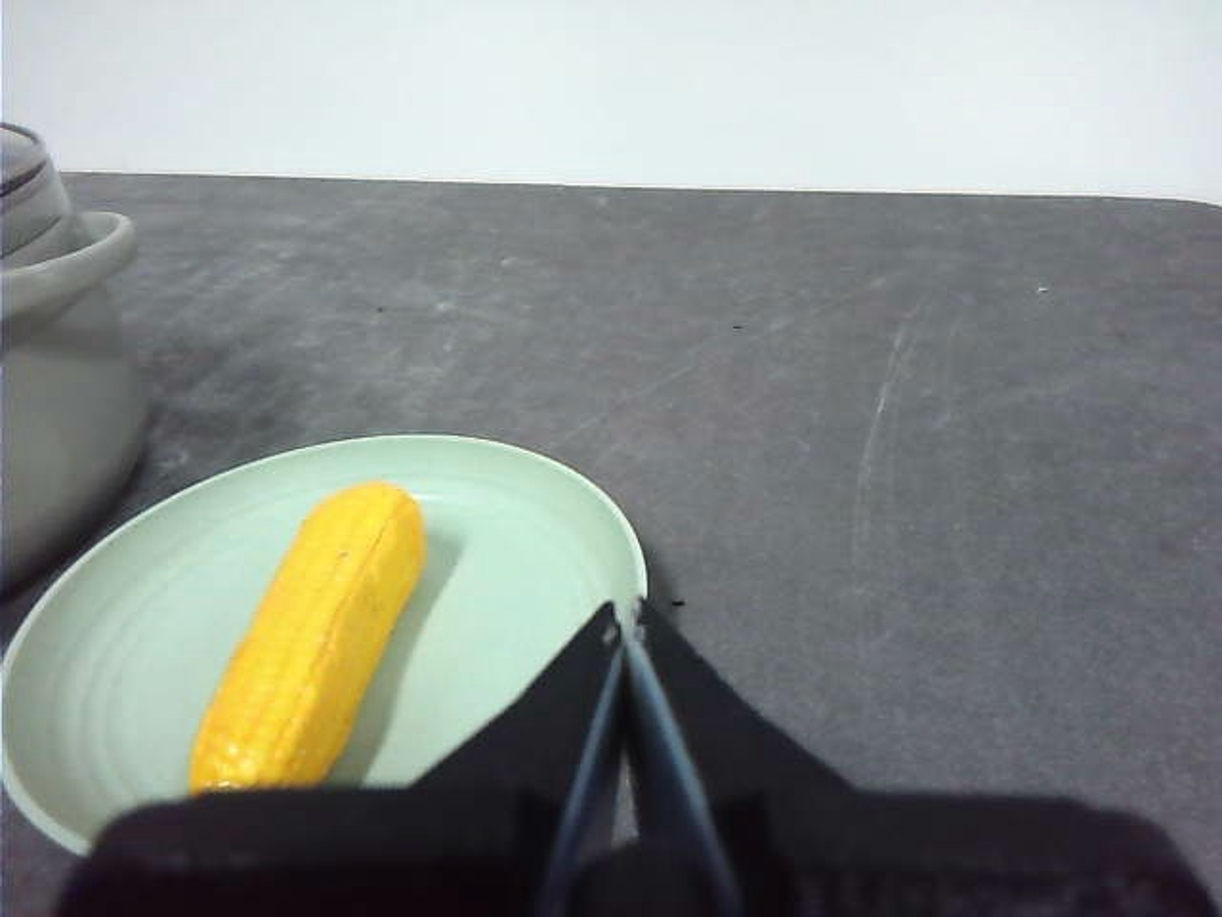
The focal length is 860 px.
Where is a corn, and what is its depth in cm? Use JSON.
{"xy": [281, 715], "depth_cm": 22.9}
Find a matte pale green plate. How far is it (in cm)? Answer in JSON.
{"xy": [117, 660], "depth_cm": 28.6}
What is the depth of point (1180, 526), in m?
0.34
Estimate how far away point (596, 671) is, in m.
0.10
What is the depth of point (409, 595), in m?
0.31
